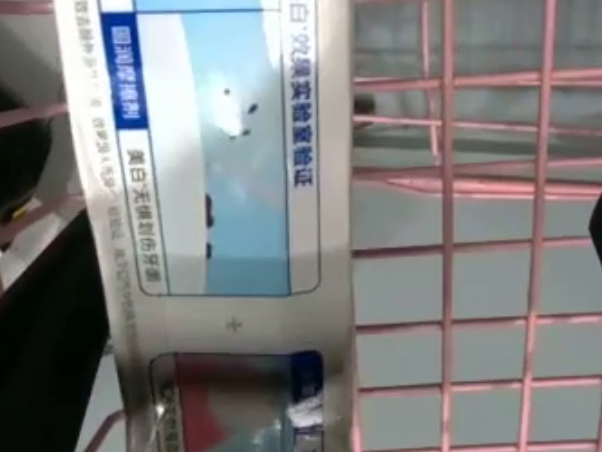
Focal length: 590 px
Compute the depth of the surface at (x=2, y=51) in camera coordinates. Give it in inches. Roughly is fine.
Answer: 21
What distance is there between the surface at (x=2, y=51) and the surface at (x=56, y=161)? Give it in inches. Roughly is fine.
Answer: 4
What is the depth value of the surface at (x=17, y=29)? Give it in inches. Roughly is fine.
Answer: 21
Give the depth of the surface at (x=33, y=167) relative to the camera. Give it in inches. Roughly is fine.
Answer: 23
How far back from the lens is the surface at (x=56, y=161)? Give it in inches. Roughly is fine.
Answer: 23
